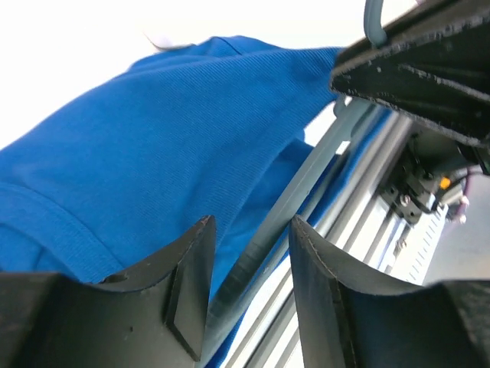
[INFO] fingertip-to-blue fabric near column 191, row 136 distance: 8.8 centimeters.
